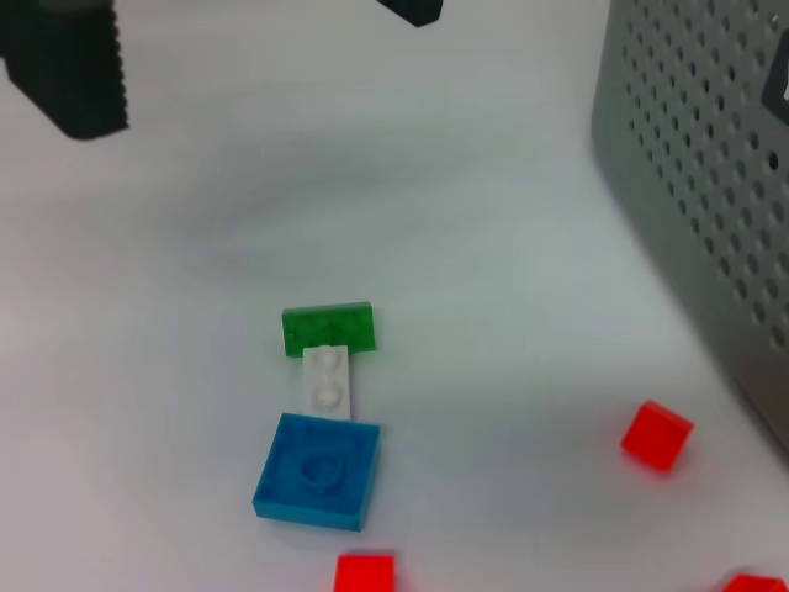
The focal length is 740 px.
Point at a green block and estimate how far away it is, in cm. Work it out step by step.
Position in the image: (327, 331)
Edges: (284, 334), (373, 326)
Apparent size = √((373 − 284)² + (334 − 326)²) = 89 px
Actual size ≈ 3.1 cm
Distance from the camera = focal length × actual size ÷ apparent size = 740 × 3.1 ÷ 89 = 25.8 cm
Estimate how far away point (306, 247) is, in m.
0.306
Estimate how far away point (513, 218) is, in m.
0.316
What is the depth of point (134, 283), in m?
0.293
